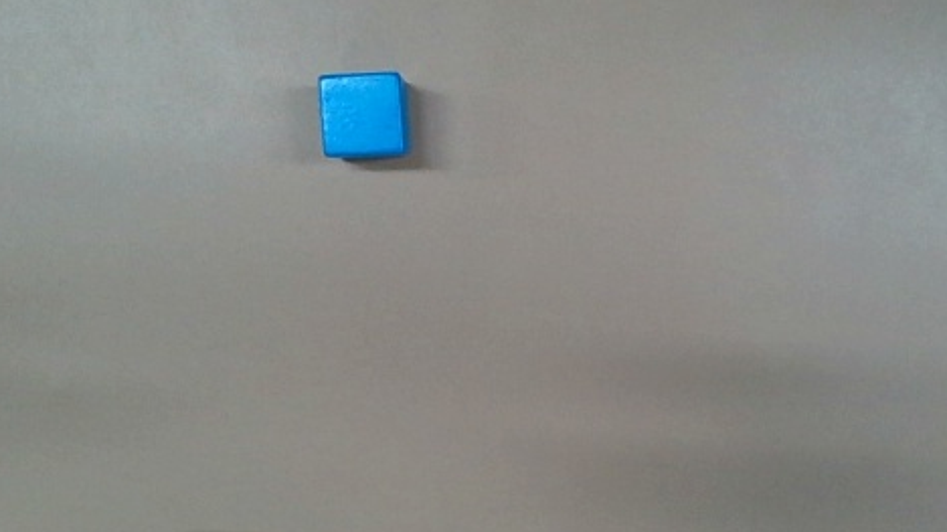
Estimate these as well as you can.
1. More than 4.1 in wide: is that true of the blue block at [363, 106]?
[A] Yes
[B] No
B
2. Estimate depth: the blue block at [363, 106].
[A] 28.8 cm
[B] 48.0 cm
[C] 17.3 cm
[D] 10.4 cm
B
